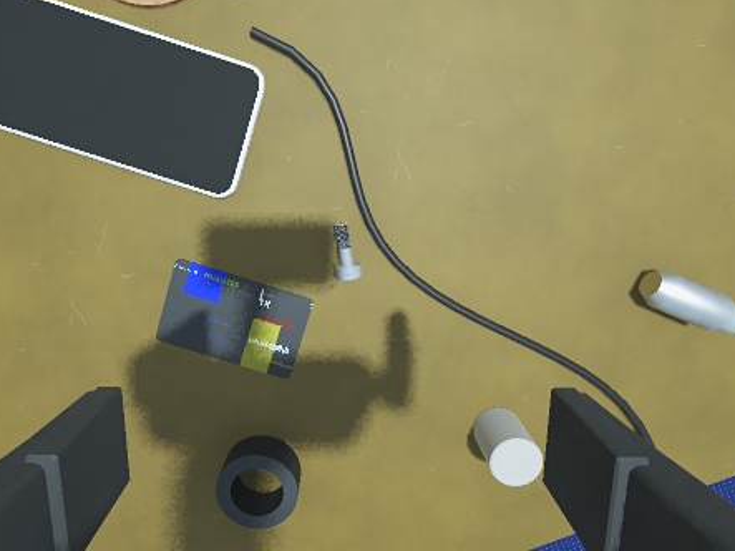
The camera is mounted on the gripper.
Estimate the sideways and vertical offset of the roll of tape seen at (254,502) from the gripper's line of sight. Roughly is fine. 51 mm left, 147 mm down
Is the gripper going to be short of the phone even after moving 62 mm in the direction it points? yes
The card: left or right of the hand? left
